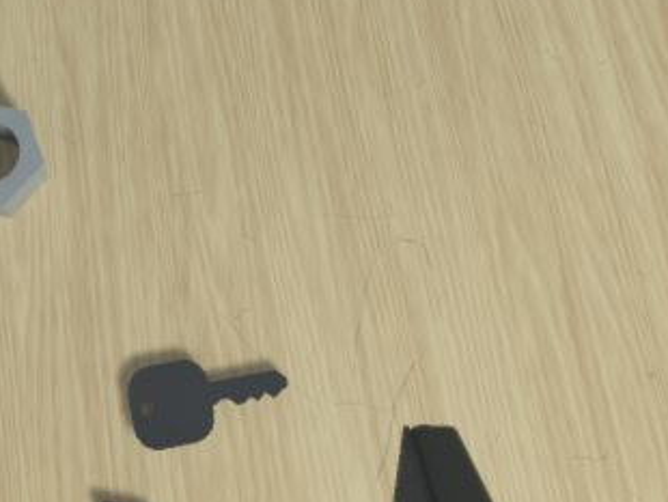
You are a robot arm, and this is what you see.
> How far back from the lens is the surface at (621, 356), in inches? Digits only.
13.1
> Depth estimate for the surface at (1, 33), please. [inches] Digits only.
12.5
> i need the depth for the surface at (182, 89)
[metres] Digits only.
0.325
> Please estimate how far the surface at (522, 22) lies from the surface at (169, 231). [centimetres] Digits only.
15.0
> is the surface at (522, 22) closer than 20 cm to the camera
no
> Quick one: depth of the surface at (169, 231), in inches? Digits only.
12.3
